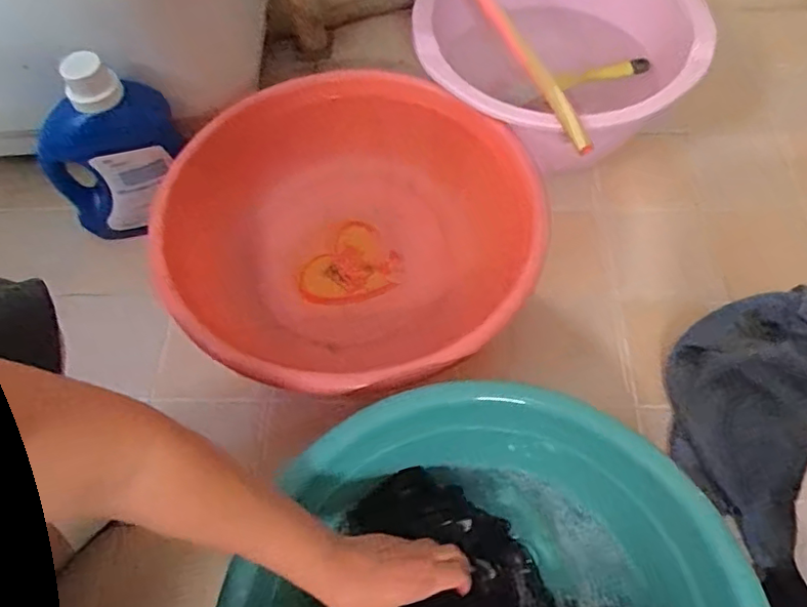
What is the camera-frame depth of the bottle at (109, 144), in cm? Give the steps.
Edge pixels: (144, 83), (82, 226)
Real size across the view ≈ 20.0 cm
Size in pixels = √((144 − 82)² + (226 − 83)²) = 156 px
Focal length ≈ 610 px
Distance from the camera = focal length × real size / size in pixels = 610 × 20.0 / 156 = 78.2 cm
